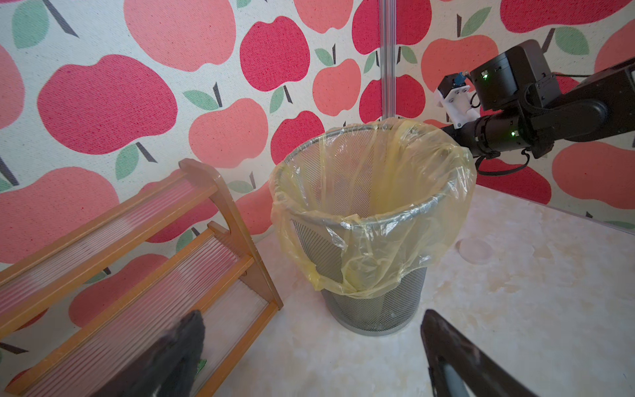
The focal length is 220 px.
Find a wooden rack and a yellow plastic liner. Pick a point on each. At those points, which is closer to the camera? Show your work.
Wooden rack: at (219, 192), depth ~ 28.6 cm
Yellow plastic liner: at (374, 192), depth ~ 42.9 cm
Depths: 28.6 < 42.9
Answer: wooden rack
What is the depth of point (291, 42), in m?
0.540
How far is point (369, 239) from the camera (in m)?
0.203
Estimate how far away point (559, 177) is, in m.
0.522
